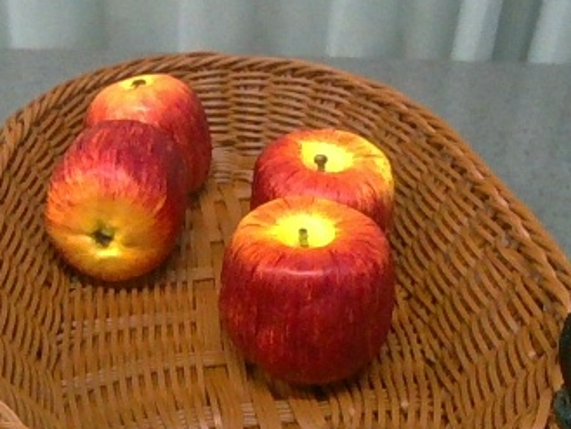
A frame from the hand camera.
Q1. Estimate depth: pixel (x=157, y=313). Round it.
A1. 31 centimeters

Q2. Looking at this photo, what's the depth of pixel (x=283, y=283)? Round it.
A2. 25 centimeters

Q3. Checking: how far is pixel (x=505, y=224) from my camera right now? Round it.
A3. 30 centimeters

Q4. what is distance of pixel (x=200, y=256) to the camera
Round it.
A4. 35 centimeters

